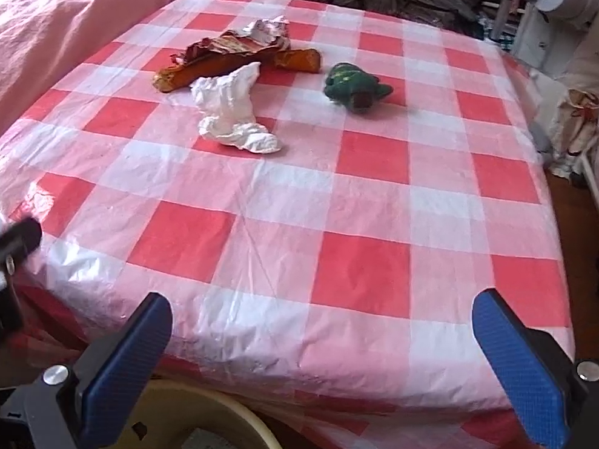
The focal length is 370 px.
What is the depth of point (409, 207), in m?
0.251
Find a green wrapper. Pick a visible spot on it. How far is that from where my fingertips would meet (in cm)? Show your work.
Where the fingertips would meet: pixel (324, 295), depth ≈ 12.9 cm
Green wrapper: pixel (355, 86), depth ≈ 31.2 cm
Ahead = object depth - fingertip depth = 31.2 - 12.9 = 18.3 cm
Right of the fingertips ≈ 2.9 cm
Down from the fingertips ≈ -12.8 cm
Distance = √(ahead² + right² + down²) = √(18.3² + 2.9² + (-12.8)²) = 22.5 cm
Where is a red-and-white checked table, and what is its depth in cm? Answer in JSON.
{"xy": [358, 222], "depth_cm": 23.9}
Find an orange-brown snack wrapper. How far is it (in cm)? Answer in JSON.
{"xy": [231, 59], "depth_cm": 33.2}
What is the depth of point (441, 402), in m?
0.166
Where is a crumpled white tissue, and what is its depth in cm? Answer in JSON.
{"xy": [234, 117], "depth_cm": 28.5}
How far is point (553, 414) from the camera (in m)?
0.057
